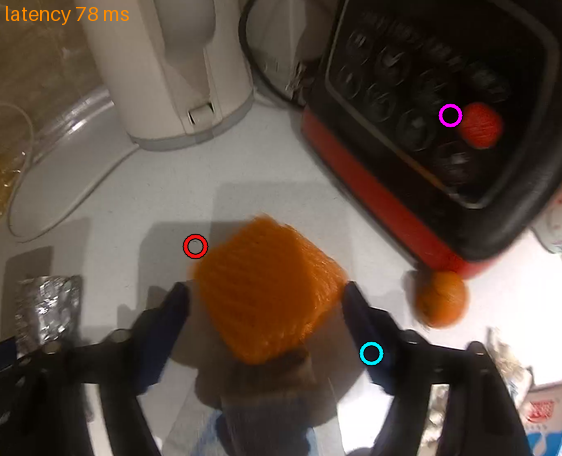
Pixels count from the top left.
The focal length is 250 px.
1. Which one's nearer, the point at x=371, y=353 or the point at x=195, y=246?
The point at x=371, y=353.
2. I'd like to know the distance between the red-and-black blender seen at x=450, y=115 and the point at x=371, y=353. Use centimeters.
10.4 cm.
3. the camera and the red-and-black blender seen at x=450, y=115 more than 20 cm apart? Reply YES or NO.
NO.
